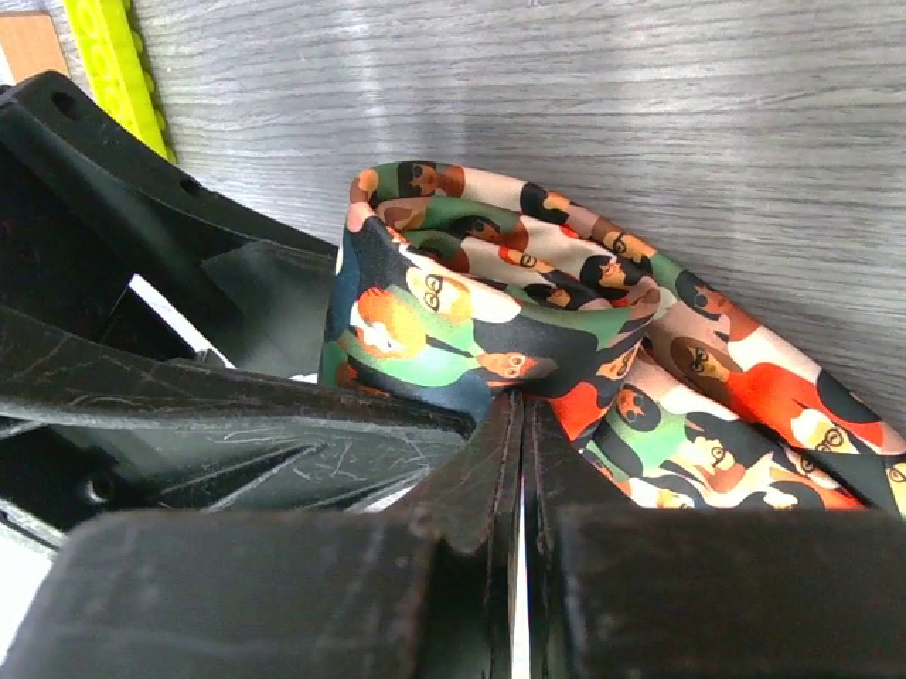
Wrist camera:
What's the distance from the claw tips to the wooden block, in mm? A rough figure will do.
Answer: I'd put it at 319 mm.
